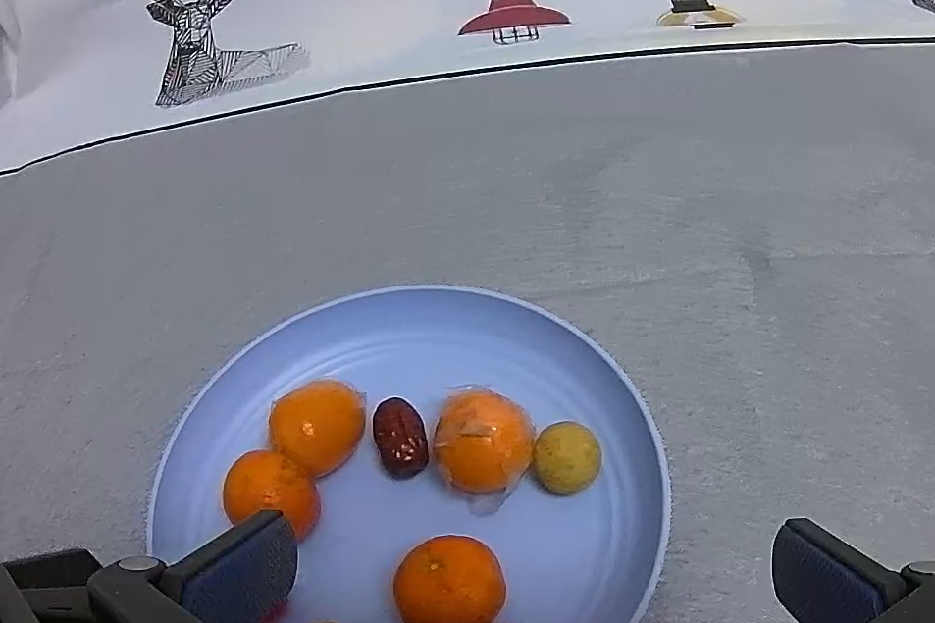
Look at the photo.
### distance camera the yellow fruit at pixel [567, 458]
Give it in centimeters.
26.3cm.

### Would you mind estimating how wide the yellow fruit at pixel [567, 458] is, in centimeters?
2.5cm.

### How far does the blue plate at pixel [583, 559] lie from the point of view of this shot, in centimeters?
25.4cm.

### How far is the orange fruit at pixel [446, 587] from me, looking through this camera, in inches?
8.9in.

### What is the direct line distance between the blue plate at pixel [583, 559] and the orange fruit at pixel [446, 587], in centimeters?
5.4cm.

